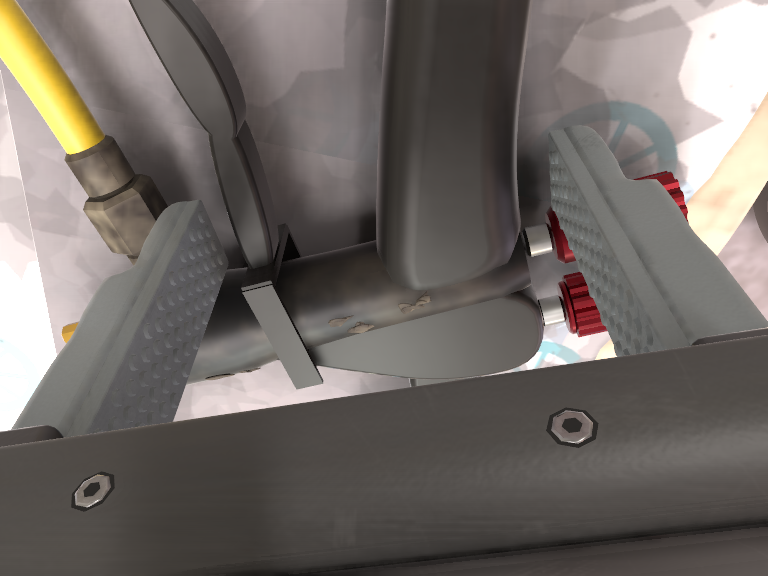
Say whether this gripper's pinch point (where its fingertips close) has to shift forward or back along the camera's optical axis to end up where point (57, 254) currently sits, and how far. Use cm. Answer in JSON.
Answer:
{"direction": "forward", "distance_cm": 3.1}

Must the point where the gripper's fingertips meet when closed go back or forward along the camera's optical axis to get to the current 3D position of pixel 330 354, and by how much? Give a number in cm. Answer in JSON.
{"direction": "forward", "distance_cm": 2.0}

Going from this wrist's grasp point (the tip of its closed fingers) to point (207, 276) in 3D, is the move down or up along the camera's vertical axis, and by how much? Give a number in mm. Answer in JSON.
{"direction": "down", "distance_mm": 19}

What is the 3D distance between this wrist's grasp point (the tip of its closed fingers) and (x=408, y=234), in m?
0.013

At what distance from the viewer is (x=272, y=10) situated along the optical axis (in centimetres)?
14.1

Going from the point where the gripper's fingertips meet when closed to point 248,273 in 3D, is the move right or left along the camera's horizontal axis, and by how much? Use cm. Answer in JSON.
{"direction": "left", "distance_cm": 3.3}

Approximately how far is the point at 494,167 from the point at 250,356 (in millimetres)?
82

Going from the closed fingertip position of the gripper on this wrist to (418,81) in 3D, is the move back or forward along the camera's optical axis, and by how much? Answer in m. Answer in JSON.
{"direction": "back", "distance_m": 0.027}

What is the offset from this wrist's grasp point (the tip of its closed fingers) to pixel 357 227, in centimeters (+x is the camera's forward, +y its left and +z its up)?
(2.5, 0.6, -0.4)

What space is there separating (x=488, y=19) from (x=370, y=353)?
91 millimetres

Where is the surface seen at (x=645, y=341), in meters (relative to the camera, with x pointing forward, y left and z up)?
(0.088, -0.038, -0.008)

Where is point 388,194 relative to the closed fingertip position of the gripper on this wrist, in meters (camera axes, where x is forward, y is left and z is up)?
(-0.010, -0.003, 0.000)

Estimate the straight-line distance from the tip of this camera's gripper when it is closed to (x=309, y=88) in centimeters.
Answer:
3.3

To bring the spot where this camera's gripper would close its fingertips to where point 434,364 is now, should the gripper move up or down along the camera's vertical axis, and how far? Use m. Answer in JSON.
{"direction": "down", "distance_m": 0.043}

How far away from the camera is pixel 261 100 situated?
15.4 cm

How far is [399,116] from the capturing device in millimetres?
130

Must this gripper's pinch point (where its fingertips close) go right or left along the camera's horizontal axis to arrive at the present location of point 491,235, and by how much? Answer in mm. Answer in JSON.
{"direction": "right", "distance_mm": 27}

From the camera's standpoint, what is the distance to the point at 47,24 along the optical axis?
5.62 inches

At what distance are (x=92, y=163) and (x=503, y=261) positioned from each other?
0.329ft

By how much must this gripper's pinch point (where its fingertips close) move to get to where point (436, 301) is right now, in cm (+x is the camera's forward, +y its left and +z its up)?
(0.6, -1.5, -2.5)
